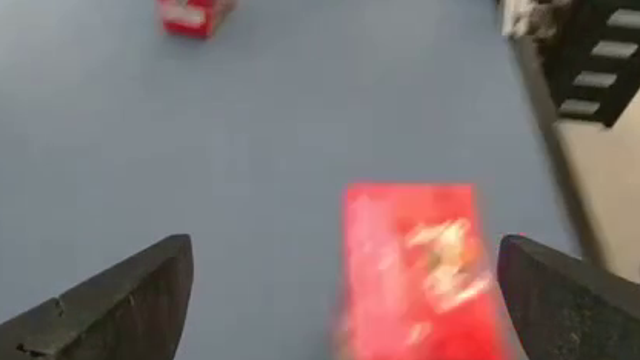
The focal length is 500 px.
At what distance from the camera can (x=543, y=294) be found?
3.59 inches

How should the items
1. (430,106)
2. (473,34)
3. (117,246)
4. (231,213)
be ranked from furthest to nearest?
(473,34) → (430,106) → (231,213) → (117,246)

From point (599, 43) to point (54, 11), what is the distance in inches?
22.92

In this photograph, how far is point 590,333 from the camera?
0.261 ft

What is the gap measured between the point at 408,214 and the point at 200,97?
0.836ft

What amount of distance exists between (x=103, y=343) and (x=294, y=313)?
0.210 meters

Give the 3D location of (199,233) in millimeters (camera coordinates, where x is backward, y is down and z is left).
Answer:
(-300, 32, 73)

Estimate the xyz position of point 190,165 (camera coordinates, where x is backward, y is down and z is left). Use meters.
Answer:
(-0.334, -0.010, 0.088)

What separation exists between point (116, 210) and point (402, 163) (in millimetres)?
192

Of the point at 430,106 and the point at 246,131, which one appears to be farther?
the point at 430,106

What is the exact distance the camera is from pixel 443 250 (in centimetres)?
15.7

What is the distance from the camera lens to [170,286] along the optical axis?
0.298 feet

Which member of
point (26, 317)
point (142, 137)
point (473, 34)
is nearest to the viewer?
point (26, 317)

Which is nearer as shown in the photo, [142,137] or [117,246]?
[117,246]

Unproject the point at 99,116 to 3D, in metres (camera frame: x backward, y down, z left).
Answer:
(-0.355, -0.046, 0.161)

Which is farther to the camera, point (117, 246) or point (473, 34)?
point (473, 34)

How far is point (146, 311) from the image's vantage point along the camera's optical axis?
0.082 m

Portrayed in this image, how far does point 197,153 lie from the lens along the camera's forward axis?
342 millimetres

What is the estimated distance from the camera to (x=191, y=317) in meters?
0.266

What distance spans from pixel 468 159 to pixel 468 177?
0.018 meters

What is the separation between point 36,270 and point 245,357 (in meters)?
0.129

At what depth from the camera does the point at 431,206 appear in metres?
0.169

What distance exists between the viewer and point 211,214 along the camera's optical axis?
0.309 meters
